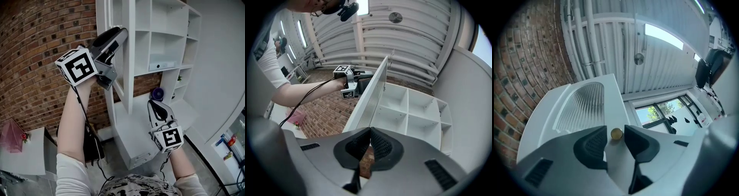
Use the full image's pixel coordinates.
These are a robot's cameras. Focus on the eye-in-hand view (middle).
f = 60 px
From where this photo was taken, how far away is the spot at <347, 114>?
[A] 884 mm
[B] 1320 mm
[A]

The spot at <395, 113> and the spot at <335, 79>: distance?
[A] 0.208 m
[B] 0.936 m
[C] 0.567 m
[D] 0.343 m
[C]

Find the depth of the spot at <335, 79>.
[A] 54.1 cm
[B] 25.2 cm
[B]

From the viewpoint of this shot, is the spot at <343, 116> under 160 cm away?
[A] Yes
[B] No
[A]

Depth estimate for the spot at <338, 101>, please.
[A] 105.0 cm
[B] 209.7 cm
[A]

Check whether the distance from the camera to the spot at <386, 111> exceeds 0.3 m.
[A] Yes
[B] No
[A]

